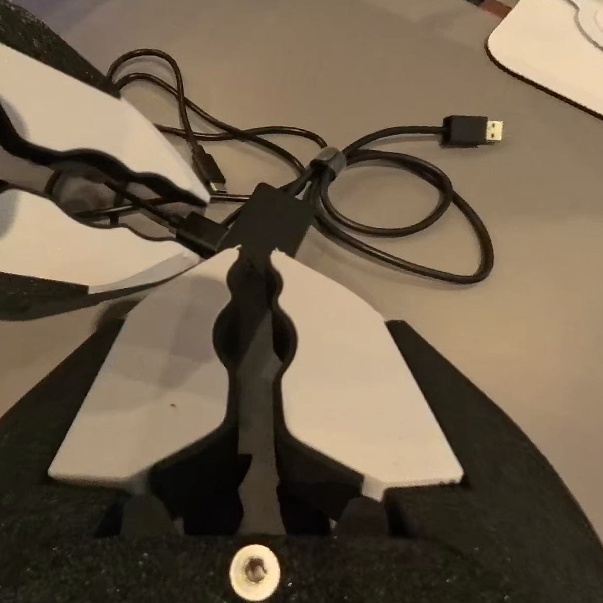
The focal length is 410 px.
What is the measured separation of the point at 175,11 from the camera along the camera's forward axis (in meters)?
0.27

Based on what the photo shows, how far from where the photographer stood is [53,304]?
0.537 ft

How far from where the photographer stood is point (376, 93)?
0.27 metres

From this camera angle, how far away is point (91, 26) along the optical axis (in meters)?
0.25

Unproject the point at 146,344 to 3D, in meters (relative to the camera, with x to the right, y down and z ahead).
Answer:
(-0.033, 0.009, 0.085)

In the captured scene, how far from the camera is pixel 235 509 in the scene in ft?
0.48

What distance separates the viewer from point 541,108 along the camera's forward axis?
290 millimetres

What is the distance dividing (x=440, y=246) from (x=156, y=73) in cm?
19.4

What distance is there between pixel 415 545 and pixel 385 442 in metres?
0.02

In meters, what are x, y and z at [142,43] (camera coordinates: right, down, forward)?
(-0.104, -0.166, 0.249)

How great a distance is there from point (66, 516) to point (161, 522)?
1.4cm

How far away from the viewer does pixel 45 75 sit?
12.1 centimetres

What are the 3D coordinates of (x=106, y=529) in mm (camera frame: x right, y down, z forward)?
(-28, 32, 56)

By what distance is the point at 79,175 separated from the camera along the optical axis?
0.18 metres

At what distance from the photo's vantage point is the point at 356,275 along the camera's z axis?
0.20 meters
